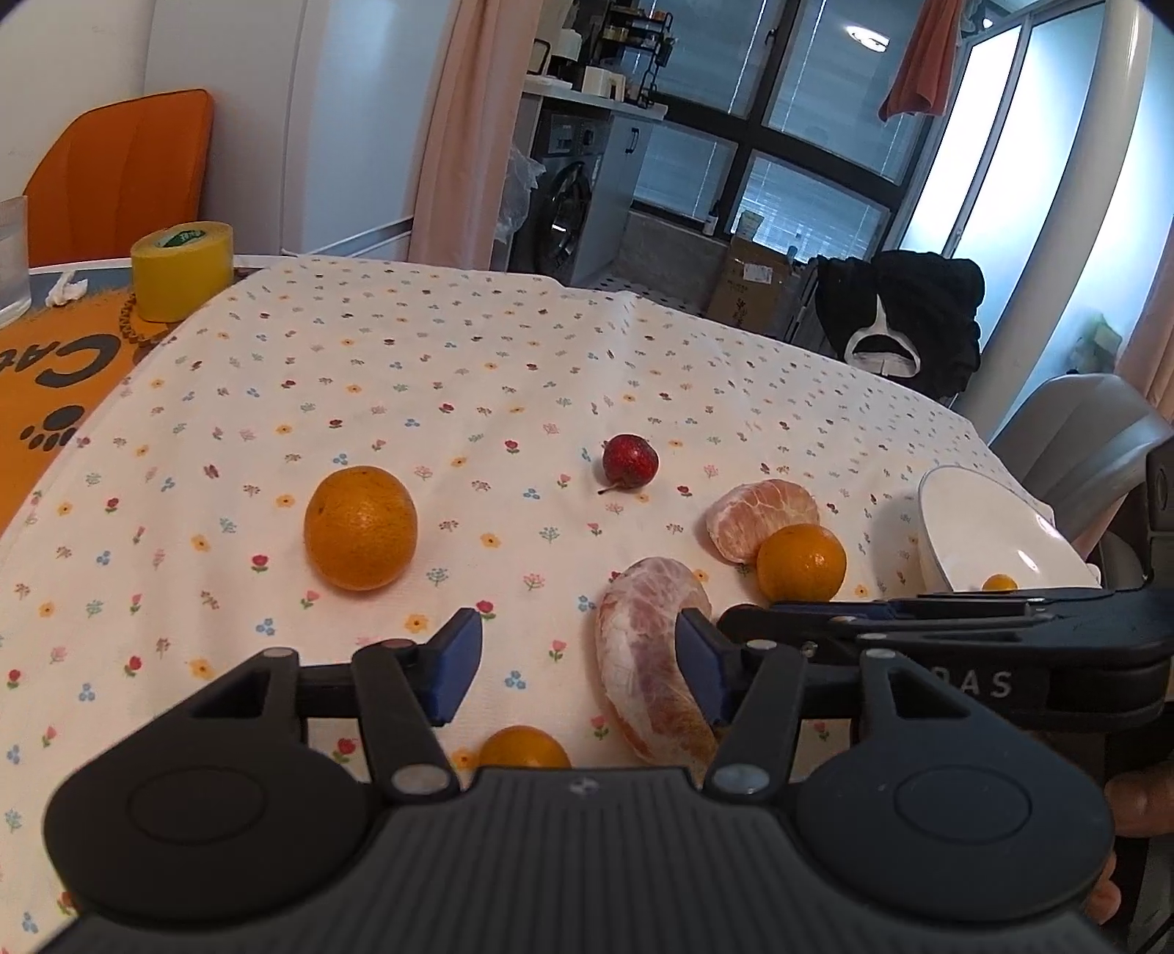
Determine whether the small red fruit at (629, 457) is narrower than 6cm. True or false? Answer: true
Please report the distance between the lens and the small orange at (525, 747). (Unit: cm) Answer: 13.4cm
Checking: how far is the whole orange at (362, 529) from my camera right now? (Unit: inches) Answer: 6.3in
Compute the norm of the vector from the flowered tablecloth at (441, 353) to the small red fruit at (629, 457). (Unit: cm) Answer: 13.9cm
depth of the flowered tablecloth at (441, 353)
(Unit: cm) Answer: 30.8cm
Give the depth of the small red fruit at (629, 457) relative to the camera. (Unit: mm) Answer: 243mm
